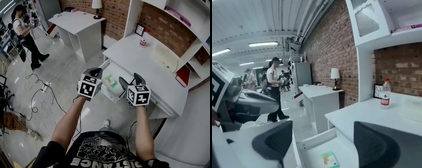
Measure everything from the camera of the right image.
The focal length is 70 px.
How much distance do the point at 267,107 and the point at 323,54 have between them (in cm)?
177.7

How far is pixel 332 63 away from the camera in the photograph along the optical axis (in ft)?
4.773

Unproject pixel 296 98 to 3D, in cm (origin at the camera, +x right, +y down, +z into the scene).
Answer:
(-50.4, 36.5, 182.6)

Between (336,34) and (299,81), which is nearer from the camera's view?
(336,34)

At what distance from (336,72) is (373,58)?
23.90 inches

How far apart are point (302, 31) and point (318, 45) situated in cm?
100.6

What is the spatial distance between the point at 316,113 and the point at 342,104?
545 mm

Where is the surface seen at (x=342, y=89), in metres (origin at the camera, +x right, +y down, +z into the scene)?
(0.449, 0.093, 1.294)

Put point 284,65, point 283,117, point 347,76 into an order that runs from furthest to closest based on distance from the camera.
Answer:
1. point 284,65
2. point 283,117
3. point 347,76

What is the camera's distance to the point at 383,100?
416 mm

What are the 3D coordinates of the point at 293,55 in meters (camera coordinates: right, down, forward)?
(-0.969, -1.166, 2.908)

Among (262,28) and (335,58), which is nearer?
(335,58)

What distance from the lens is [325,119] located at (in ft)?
3.846

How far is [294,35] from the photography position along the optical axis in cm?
270.7

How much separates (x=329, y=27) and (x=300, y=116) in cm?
228.0

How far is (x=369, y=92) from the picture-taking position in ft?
2.185

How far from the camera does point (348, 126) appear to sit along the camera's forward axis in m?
0.346

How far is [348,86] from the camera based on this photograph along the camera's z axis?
114.9 cm

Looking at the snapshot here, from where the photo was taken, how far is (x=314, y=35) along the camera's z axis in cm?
203.6

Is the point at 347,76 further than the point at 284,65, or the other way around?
the point at 284,65

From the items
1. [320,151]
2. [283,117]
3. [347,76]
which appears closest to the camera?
[320,151]

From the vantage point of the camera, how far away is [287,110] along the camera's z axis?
2.348 m

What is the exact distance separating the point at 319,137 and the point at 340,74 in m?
1.071
